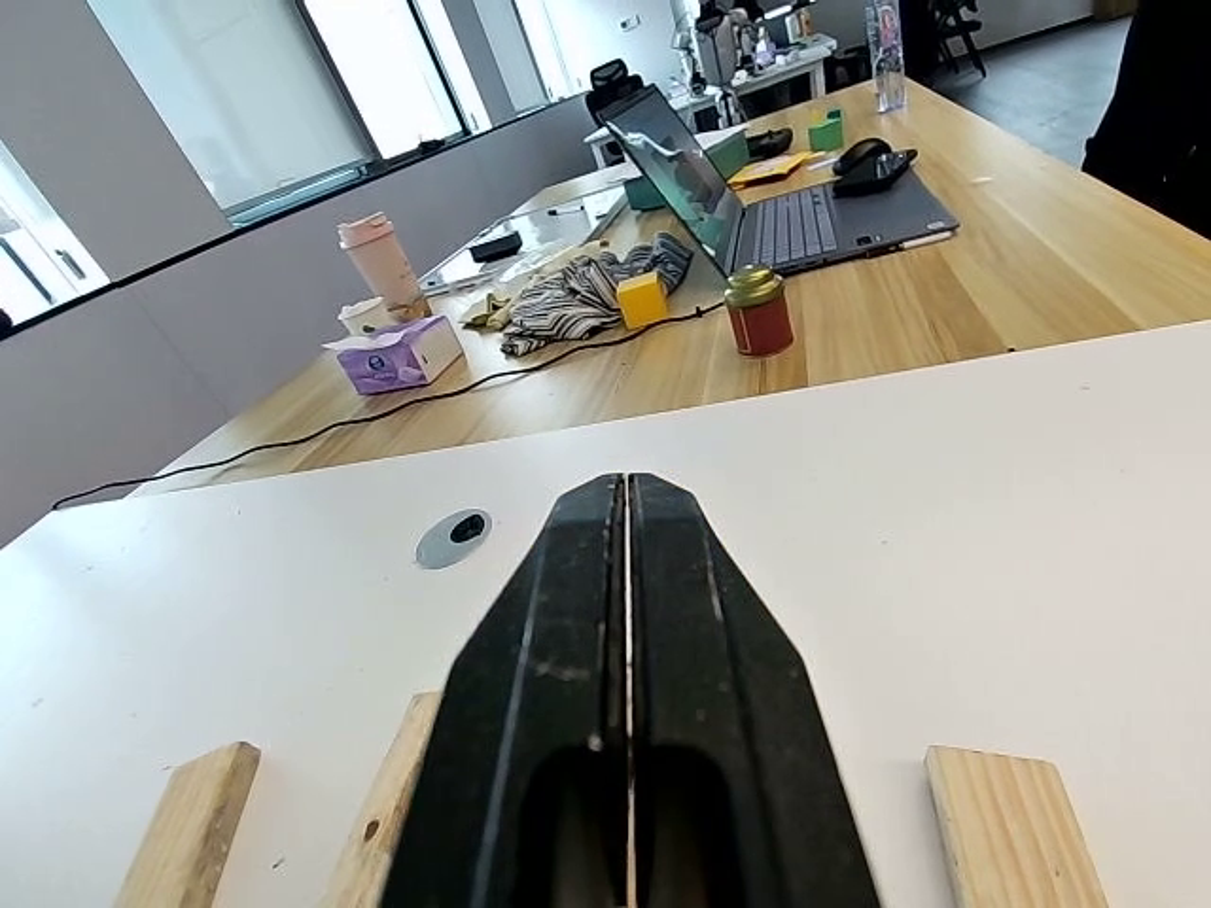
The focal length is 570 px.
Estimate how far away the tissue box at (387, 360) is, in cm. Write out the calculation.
Real span ≈ 15.1 cm
Edge pixels: (344, 371), (458, 343)
Span in pixels = √((458 − 344)² + (371 − 343)²) = 117 px
Depth = focal length × real span / span in pixels = 570 × 15.1 / 117 = 73.6 cm
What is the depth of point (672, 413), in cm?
43.8
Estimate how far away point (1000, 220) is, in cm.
55.6
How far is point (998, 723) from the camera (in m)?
0.20
